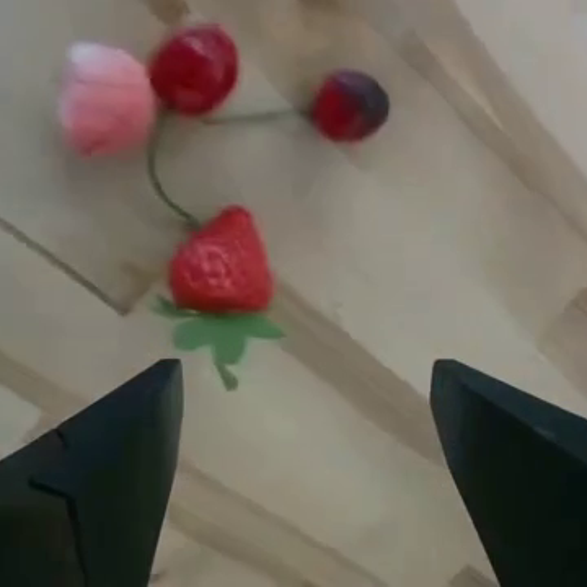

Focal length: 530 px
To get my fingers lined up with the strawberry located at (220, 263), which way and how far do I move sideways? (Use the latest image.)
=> 1.0 in left
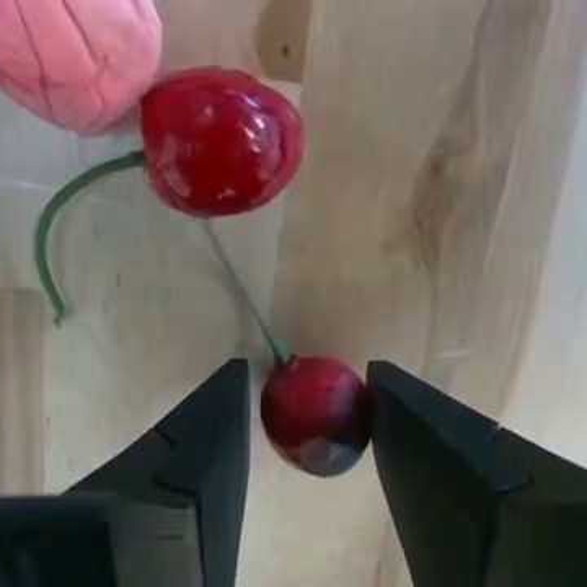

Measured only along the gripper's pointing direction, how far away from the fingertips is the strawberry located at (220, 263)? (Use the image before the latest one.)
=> about 2.1 in
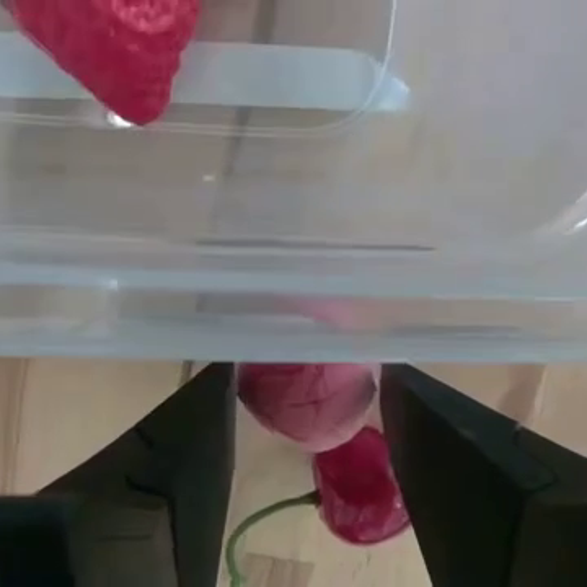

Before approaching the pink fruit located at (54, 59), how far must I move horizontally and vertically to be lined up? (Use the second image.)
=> 1.5 in left and 2.4 in up
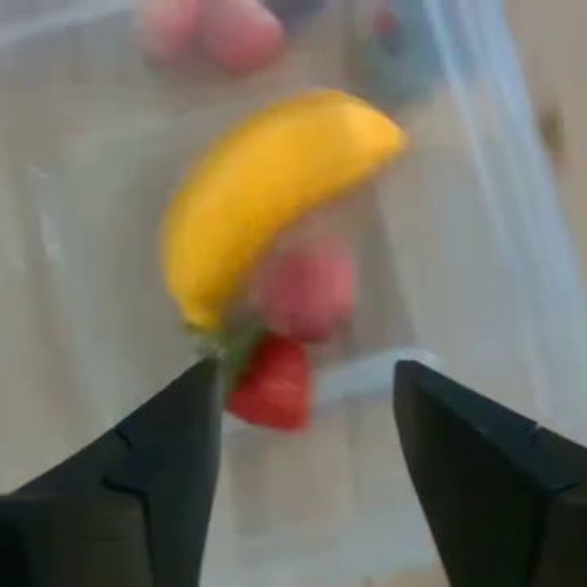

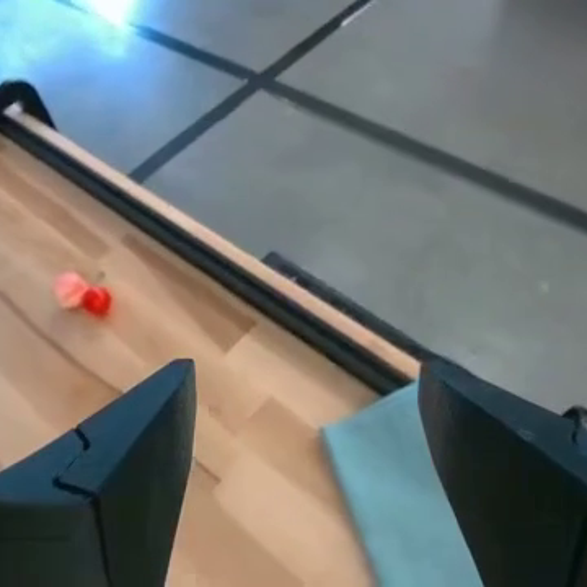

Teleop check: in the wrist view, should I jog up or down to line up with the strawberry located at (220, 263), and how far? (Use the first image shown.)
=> 0.3 in up
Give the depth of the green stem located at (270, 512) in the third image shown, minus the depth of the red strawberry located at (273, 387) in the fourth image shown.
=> -1.3 in
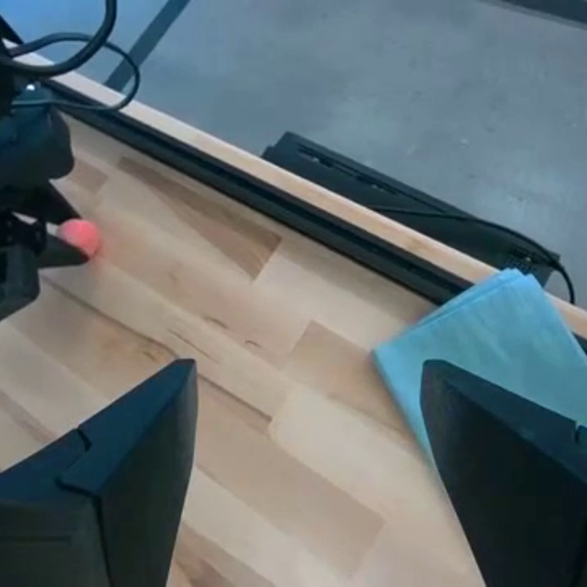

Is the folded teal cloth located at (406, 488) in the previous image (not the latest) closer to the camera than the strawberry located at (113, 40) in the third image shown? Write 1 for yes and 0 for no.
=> 0
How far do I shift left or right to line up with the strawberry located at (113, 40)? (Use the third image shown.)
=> 1.4 in left
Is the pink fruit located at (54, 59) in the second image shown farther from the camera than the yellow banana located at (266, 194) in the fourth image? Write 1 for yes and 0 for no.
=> 0
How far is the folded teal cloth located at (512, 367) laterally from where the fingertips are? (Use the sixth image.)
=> 5.6 in right
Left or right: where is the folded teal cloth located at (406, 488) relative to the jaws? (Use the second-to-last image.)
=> right
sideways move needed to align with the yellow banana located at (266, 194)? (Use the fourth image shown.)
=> 0.5 in left
